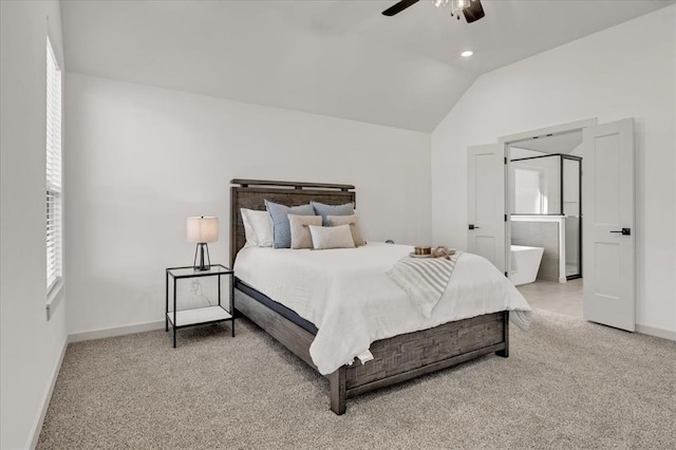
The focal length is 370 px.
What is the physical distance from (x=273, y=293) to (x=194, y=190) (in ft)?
5.45

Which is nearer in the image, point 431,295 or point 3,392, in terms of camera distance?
point 3,392

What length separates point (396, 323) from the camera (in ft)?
7.65

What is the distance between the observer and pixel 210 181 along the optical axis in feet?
13.3

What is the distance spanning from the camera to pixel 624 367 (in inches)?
109

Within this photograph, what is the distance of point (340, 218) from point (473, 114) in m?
2.75

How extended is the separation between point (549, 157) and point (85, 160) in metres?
7.20

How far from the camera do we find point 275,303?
3.03 m

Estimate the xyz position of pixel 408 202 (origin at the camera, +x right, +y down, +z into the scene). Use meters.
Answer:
(1.08, -0.35, 5.72)

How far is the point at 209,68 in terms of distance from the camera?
12.3 ft

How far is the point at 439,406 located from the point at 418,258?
980mm

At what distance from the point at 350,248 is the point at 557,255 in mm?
4557

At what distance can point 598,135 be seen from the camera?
387cm

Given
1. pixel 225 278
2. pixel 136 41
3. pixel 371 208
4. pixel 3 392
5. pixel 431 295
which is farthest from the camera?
pixel 371 208

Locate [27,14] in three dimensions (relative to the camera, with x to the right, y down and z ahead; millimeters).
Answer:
(-1504, -1023, 1800)

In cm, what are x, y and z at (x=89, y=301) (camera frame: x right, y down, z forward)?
(-231, 71, 345)

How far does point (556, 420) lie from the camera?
2.04 metres

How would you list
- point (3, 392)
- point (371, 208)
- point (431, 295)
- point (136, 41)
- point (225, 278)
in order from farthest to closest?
point (371, 208)
point (225, 278)
point (136, 41)
point (431, 295)
point (3, 392)

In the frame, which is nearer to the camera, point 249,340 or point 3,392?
point 3,392

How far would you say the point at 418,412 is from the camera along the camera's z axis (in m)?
2.14

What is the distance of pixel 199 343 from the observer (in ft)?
10.9

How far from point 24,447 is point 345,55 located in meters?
4.14

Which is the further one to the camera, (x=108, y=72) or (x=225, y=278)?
(x=225, y=278)
